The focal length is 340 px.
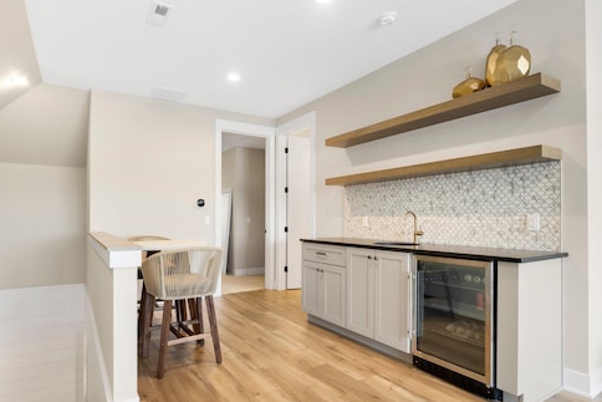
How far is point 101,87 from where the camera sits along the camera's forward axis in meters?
4.09

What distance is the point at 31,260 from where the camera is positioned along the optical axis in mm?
5063

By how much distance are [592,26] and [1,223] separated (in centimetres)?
703

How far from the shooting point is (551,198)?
236 cm

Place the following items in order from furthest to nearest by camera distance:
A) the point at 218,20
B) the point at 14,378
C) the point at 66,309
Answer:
the point at 66,309, the point at 14,378, the point at 218,20

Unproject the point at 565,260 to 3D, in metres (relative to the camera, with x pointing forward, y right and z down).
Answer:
(2.30, 1.72, 0.40)

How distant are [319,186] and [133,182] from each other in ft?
7.90

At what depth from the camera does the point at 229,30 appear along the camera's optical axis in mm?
2941

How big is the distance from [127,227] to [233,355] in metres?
2.45

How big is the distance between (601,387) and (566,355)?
27 centimetres

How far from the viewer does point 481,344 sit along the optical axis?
218 centimetres

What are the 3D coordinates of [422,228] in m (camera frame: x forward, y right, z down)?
(3.17, 1.10, 0.26)

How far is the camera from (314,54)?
11.1ft

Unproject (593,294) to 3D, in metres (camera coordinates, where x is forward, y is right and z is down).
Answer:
(2.23, 1.85, 0.60)

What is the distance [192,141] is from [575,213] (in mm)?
4221

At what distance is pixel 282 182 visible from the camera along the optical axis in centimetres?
530

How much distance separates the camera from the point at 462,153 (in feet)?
9.48

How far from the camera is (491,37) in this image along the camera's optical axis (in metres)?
2.76

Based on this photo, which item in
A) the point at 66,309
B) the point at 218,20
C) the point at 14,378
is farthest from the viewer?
the point at 66,309

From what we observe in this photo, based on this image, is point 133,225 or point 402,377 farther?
point 133,225

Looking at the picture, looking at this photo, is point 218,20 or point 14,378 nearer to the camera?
point 218,20

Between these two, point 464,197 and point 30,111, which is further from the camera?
point 30,111

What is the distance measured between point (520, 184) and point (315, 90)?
8.53ft
